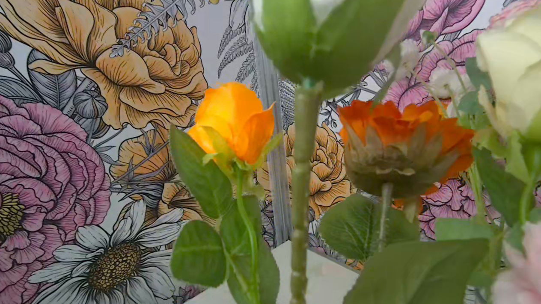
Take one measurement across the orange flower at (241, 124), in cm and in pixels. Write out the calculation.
Physical size: about 5.2 cm
Opposite edges: (199, 107), (271, 137)
Size in pixels = sqrt((271 - 199)^2 + (137 - 107)^2) = 78 px
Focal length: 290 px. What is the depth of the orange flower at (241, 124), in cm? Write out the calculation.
Distance = focal length * physical size / size in pixels = 290 * 5.2 / 78 = 19.3 cm
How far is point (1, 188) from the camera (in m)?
0.47
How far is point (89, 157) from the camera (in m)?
0.54
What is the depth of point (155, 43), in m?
0.59
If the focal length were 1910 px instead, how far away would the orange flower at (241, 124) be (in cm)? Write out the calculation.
Distance = focal length * physical size / size in pixels = 1910 * 5.2 / 78 = 127.3 cm
